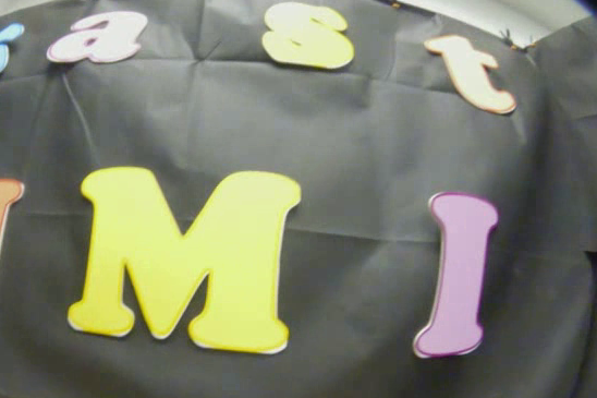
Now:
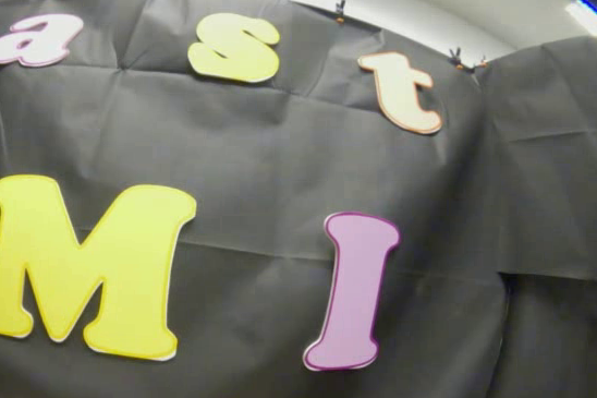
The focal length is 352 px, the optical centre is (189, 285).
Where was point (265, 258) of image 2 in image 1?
[372, 243]
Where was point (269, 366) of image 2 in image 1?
[380, 355]
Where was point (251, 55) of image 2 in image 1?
[324, 41]
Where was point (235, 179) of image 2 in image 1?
[332, 163]
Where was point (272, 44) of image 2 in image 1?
[342, 30]
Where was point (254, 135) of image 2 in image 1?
[344, 120]
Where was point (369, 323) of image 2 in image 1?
[475, 306]
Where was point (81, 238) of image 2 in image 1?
[183, 229]
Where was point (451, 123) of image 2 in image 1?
[522, 102]
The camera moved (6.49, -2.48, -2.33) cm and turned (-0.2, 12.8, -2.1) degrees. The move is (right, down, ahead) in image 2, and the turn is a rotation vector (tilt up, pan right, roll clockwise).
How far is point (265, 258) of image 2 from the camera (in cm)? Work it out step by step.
Match in image 1: (372, 243)
Lens distortion: too large to triangulate
Estimated depth ≈ 75.6 cm
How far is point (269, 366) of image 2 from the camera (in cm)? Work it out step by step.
Match in image 1: (380, 355)
Lens distortion: too large to triangulate
Estimated depth ≈ 74.0 cm
